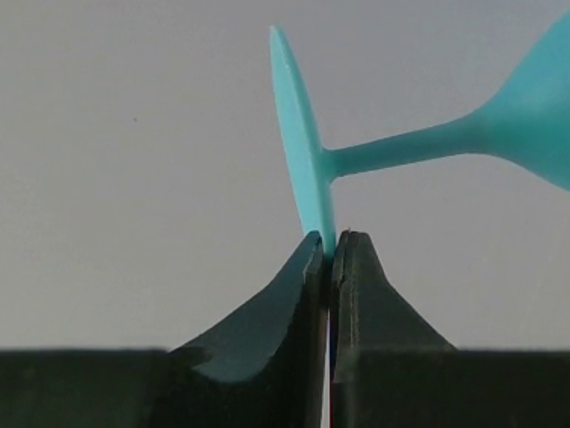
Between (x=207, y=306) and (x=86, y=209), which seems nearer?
(x=86, y=209)

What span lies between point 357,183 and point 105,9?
0.150 meters

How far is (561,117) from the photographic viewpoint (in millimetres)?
136

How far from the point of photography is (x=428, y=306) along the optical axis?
1.204 feet

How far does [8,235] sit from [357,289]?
30.7 centimetres

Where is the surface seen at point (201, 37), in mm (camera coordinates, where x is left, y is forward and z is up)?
(39, 282, 84)

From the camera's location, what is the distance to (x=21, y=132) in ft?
1.051

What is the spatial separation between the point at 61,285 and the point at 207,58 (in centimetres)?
17.7

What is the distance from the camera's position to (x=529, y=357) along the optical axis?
0.033 m

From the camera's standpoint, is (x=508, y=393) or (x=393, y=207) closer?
(x=508, y=393)

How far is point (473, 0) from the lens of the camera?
0.836ft

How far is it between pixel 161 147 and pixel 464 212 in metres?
0.168

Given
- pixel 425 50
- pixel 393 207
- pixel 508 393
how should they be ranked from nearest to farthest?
pixel 508 393 < pixel 425 50 < pixel 393 207

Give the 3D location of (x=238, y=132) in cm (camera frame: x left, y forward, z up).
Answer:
(2.3, 30.9, 4.2)

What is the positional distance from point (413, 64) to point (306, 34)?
0.053 metres

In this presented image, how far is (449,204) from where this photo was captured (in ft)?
1.054

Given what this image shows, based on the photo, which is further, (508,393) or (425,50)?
(425,50)

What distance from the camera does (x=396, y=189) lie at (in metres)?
0.319

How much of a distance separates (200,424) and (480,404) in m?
0.020

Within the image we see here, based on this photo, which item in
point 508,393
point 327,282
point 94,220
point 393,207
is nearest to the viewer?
point 508,393

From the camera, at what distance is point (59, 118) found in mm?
315

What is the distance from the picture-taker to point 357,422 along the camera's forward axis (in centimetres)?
3.2

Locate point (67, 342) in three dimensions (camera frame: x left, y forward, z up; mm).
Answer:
(138, 407, -82)
